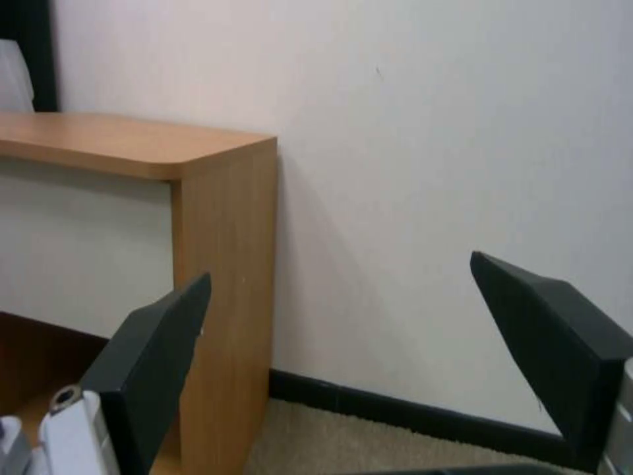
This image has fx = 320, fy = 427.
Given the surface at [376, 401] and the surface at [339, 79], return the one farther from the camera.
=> surface at [376, 401]
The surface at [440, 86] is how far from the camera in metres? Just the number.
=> 0.539
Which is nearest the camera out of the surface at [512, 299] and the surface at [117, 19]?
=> surface at [512, 299]
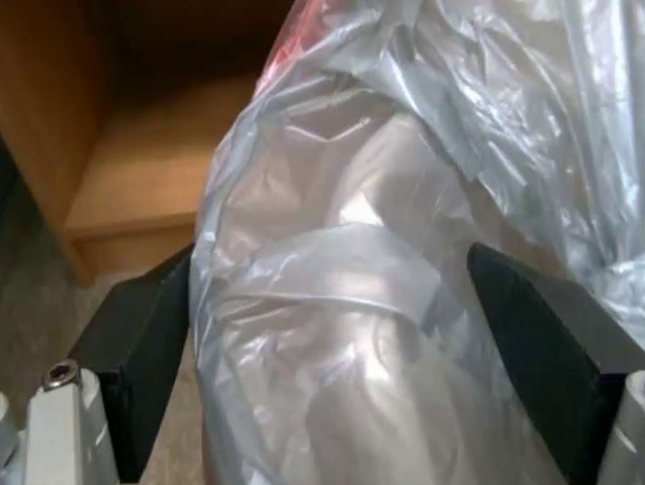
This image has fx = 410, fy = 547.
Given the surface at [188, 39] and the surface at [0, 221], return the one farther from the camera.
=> surface at [188, 39]
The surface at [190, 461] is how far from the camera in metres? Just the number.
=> 0.347
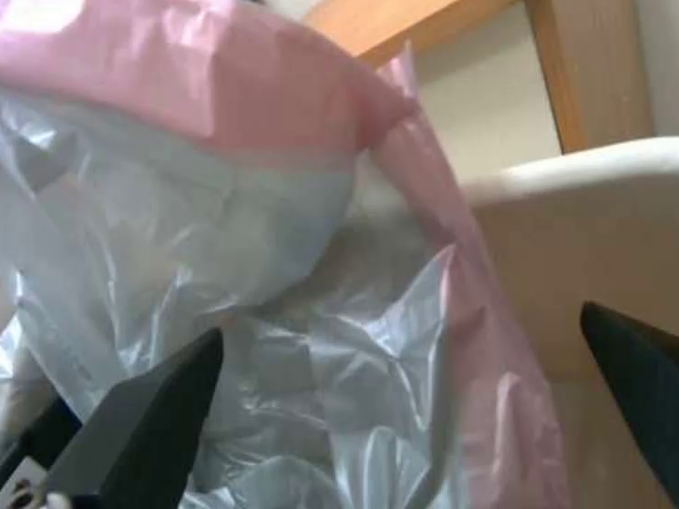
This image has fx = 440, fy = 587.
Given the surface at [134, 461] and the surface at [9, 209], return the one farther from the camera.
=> surface at [9, 209]
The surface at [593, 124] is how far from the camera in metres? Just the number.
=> 0.261
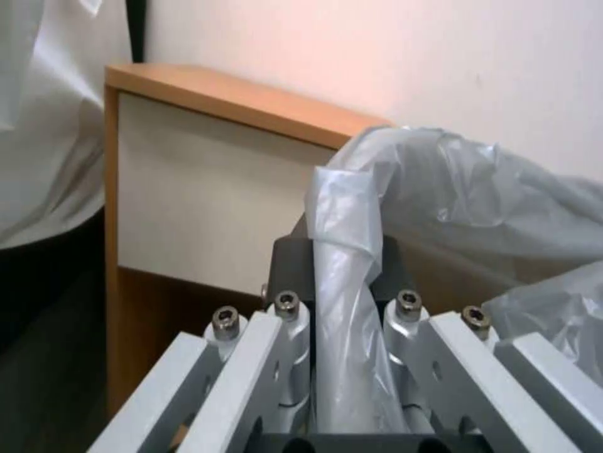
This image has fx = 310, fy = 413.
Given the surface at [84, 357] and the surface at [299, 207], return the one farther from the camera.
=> surface at [84, 357]
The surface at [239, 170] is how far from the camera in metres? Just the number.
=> 0.309
